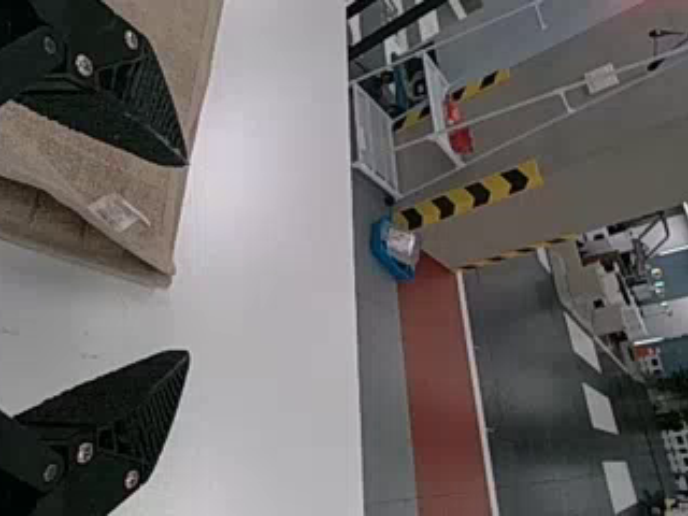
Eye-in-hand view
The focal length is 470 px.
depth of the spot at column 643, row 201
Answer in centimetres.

About 236.6 cm.

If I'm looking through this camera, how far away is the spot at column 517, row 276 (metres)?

It's about 4.716 m away.

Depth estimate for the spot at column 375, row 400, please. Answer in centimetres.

198.7 cm, roughly.

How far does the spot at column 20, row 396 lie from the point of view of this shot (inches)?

I'd say 9.6 in.

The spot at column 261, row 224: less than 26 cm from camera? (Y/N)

N

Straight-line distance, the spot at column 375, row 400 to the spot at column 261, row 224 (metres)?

Roughly 1.689 m in a straight line.

